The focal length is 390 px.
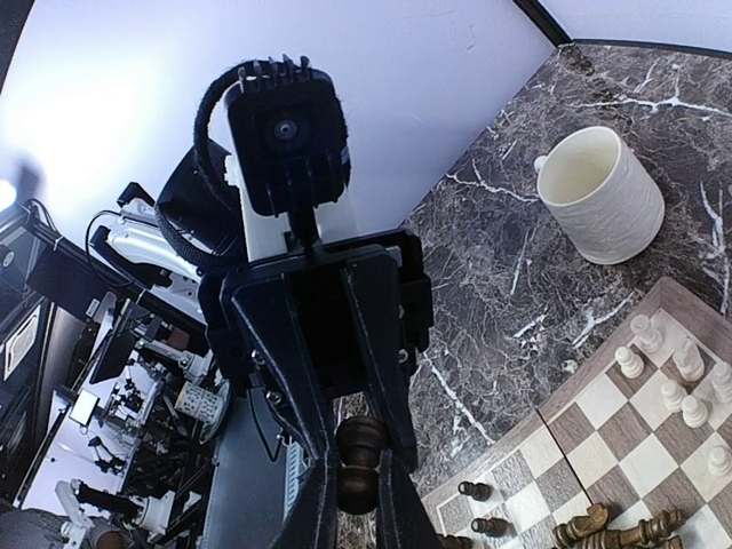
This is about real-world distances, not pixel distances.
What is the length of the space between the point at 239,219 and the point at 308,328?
0.281 ft

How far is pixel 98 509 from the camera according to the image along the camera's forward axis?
81.0cm

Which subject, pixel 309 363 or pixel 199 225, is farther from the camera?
pixel 199 225

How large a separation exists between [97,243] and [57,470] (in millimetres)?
3644

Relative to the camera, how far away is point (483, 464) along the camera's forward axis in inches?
11.09

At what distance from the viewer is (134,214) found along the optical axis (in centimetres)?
38.0

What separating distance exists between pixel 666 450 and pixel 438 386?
271mm

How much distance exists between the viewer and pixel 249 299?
5.43 inches

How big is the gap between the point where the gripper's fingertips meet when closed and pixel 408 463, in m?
0.018

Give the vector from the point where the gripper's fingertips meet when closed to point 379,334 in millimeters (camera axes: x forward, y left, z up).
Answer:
(33, -7, 33)

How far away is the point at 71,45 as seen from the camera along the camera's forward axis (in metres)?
0.551

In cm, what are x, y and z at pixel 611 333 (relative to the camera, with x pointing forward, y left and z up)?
(24.8, -19.1, -4.3)

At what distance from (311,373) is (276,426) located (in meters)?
0.667

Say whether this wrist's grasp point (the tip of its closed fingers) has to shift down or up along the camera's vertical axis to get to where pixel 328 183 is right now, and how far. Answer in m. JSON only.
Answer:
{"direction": "up", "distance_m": 0.086}

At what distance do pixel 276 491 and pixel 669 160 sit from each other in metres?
0.706

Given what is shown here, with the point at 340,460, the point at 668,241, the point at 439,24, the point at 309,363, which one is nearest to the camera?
the point at 340,460

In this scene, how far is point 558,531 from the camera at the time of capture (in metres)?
0.185

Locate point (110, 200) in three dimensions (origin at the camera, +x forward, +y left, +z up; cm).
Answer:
(73.6, 53.8, 16.4)

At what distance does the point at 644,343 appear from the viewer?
212mm

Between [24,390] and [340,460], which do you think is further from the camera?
[24,390]

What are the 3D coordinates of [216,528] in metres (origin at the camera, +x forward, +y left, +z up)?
(0.686, 0.299, -0.546)

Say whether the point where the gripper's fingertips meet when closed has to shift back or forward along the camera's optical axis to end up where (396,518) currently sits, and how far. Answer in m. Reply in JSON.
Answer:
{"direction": "back", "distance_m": 0.029}

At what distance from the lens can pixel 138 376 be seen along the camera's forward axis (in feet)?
10.238

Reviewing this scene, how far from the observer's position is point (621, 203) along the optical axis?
255mm

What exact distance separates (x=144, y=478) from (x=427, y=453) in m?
3.459

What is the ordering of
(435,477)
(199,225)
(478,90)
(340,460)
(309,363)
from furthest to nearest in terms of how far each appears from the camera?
(478,90)
(435,477)
(199,225)
(309,363)
(340,460)

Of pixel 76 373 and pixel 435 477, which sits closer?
pixel 435 477
